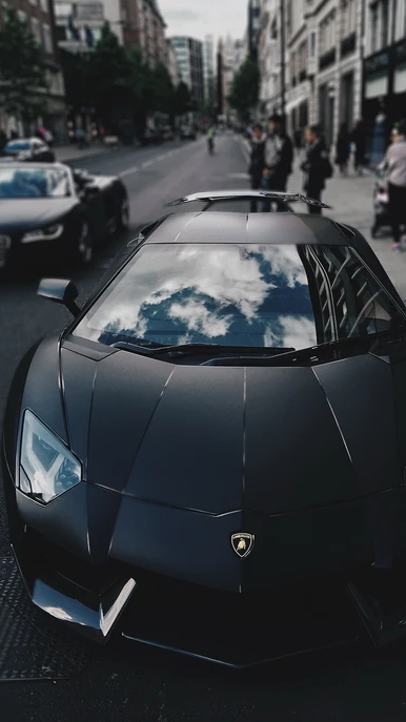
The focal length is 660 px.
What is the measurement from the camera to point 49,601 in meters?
2.08

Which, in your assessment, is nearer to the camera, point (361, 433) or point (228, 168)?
point (361, 433)

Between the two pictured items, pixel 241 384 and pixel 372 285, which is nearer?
pixel 241 384

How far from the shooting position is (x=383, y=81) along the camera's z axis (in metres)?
24.2

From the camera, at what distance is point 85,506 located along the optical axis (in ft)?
6.75

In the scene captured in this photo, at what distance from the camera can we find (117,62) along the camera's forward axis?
7055 centimetres

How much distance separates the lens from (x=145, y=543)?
1.92 m

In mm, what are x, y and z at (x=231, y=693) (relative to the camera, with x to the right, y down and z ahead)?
(91, 1043, 2059)

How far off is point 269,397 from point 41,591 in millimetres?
1003

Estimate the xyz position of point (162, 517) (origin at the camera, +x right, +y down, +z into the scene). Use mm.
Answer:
(-121, 470, 1969)

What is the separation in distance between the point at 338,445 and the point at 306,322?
0.79 metres

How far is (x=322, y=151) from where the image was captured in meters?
11.9

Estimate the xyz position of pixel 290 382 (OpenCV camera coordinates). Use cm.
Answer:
(33, 8, 244)

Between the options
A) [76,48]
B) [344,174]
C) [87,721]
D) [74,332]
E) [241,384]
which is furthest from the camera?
[76,48]

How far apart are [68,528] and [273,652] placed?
712 mm

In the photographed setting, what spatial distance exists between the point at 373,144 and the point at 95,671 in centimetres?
2330

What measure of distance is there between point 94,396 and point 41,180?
287 inches

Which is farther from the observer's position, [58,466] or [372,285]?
[372,285]

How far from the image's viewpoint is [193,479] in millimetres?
2060

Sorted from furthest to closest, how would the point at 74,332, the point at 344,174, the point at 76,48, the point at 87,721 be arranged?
1. the point at 76,48
2. the point at 344,174
3. the point at 74,332
4. the point at 87,721

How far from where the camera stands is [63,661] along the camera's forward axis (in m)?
2.22

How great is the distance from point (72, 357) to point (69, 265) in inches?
256

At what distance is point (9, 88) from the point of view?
41.1 m
